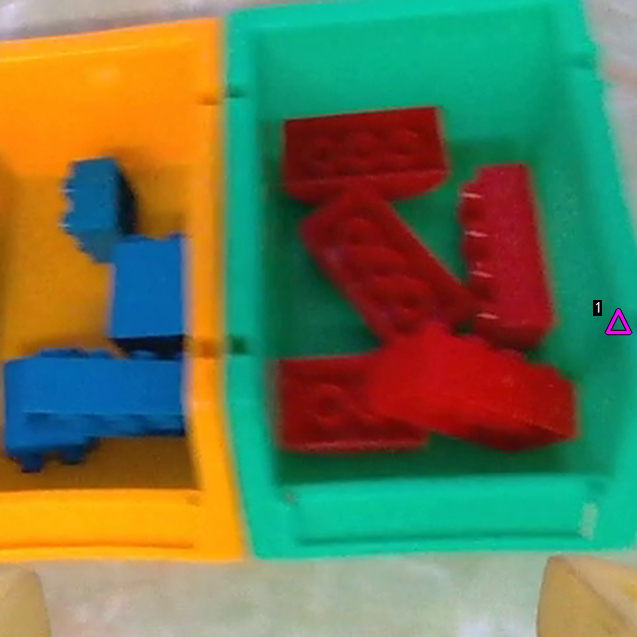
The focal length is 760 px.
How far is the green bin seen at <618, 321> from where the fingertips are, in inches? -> roughly 6.1 in
